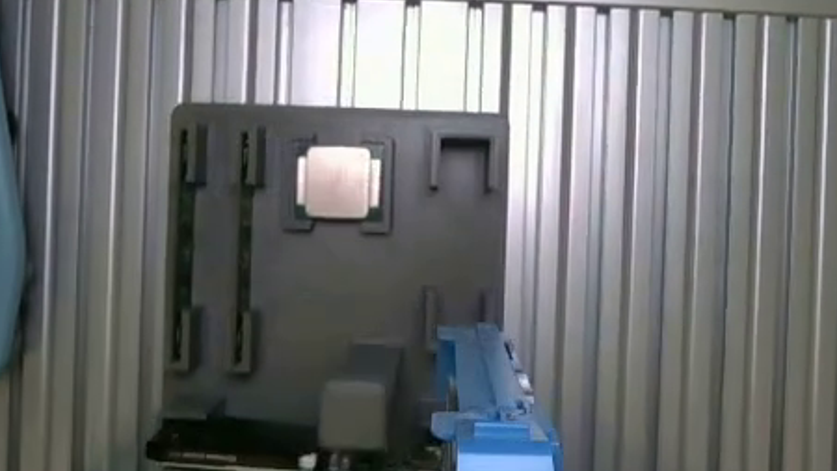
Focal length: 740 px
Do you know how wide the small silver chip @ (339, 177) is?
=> 4.8 cm.
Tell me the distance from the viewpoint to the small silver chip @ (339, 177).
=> 43.3 cm.
